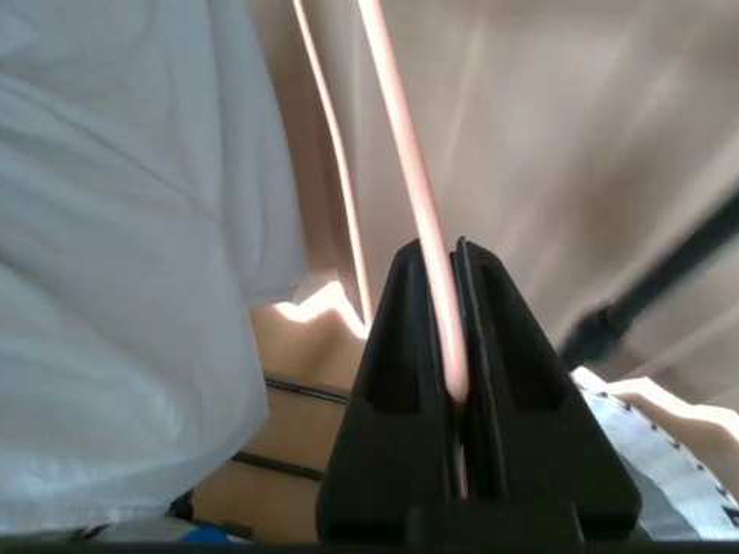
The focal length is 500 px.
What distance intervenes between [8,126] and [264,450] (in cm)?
89.8

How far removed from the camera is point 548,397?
3.40 inches

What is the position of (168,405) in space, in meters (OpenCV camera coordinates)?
(-0.171, 0.110, 0.444)

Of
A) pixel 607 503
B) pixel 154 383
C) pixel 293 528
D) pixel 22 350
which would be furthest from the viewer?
pixel 293 528

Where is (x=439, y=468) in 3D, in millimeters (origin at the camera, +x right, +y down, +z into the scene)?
(11, 29, 76)

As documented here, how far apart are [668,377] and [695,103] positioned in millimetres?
752

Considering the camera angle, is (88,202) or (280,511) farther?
(280,511)

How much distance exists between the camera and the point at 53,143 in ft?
0.964

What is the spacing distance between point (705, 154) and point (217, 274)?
0.483 m

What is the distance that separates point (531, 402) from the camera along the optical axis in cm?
8.6

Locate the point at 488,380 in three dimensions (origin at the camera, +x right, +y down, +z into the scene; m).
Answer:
(0.021, 0.018, 0.087)

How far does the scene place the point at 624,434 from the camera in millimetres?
669

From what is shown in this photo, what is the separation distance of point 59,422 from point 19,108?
7.59 inches

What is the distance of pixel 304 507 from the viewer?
100.7 centimetres

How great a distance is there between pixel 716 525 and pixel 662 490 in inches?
2.95

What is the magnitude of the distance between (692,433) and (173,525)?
104.8 centimetres

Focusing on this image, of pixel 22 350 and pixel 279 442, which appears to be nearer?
pixel 22 350

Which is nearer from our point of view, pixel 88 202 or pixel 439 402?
pixel 439 402

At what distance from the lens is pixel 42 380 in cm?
31.2

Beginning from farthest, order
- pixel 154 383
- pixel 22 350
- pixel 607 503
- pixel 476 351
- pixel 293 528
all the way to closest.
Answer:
pixel 293 528, pixel 154 383, pixel 22 350, pixel 476 351, pixel 607 503

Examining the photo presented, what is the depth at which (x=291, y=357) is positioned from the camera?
1143 mm

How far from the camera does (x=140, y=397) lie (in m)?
0.408

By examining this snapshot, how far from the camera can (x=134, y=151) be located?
0.349m
